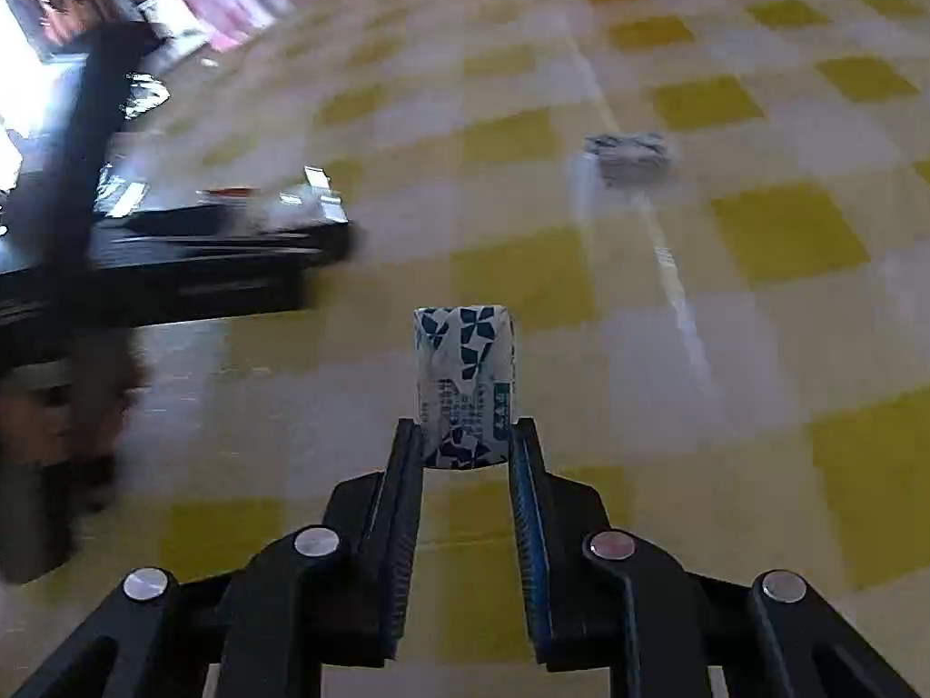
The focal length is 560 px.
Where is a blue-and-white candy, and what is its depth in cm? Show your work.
Pixel: (465, 387)
Opposite edges: (464, 306), (469, 468)
Span in pixels = √((469 - 464)² + (468 - 306)²) = 162 px
True span ≈ 3.7 cm
Distance from the camera = focal length · true span / span in pixels = 560 · 3.7 / 162 = 12.8 cm
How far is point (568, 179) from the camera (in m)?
0.257
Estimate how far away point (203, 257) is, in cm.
16.6
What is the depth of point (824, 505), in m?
0.126
